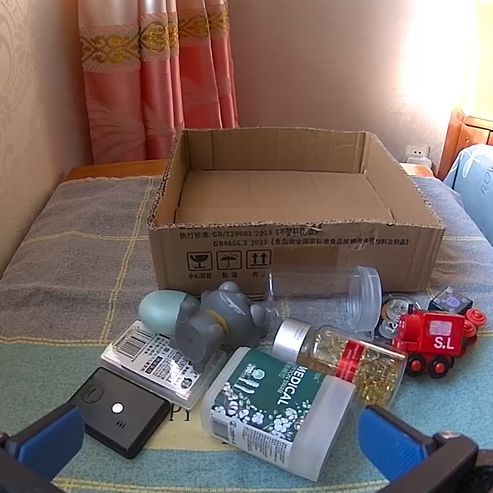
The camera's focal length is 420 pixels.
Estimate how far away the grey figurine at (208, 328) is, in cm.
31.3
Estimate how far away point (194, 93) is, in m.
0.781
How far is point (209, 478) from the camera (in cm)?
25.6
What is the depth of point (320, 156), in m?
0.527
